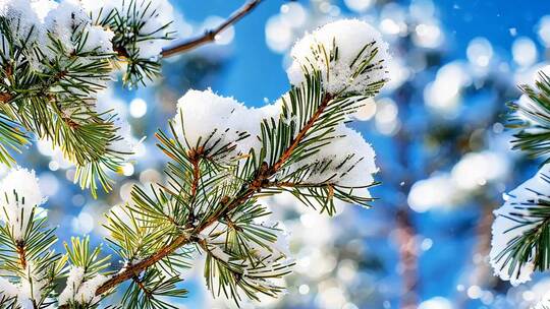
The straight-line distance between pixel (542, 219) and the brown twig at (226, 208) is 25.6 centimetres.
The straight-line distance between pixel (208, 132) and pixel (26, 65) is 18.2 centimetres.
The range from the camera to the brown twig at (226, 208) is 71.5 centimetres.
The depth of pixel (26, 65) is 74.6 centimetres.
